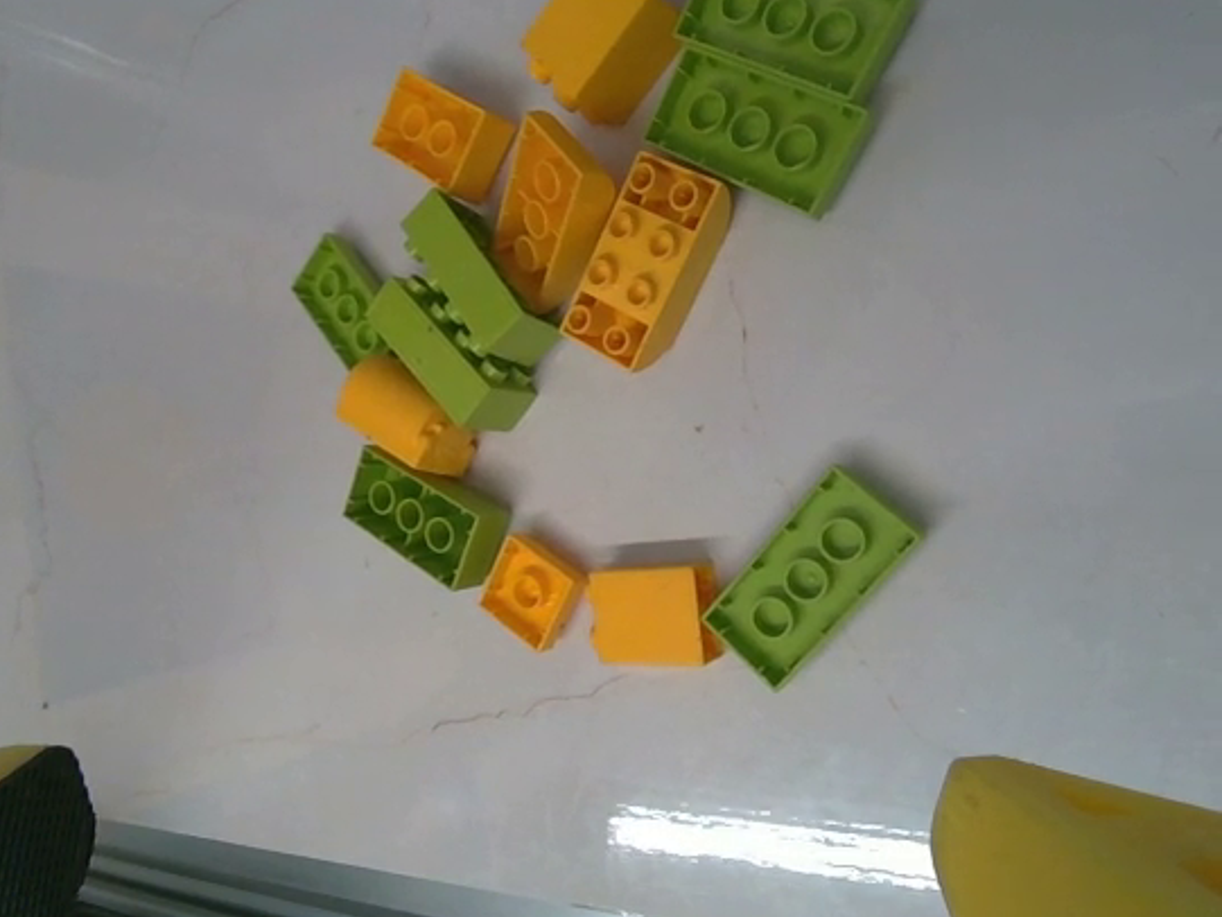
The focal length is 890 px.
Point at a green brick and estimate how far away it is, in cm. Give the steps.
Position in the image: (843, 543)
Opposite edges: (741, 654), (879, 501)
Apparent span = √((879 - 741)² + (654 - 501)²) = 206 px
Physical span ≈ 6.2 cm
Distance from the camera = focal length · physical span / apparent span = 890 · 6.2 / 206 = 26.8 cm
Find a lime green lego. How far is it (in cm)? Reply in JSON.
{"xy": [823, 23], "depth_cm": 25.4}
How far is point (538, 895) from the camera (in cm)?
33.5
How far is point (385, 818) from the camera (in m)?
0.383
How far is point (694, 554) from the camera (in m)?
0.293
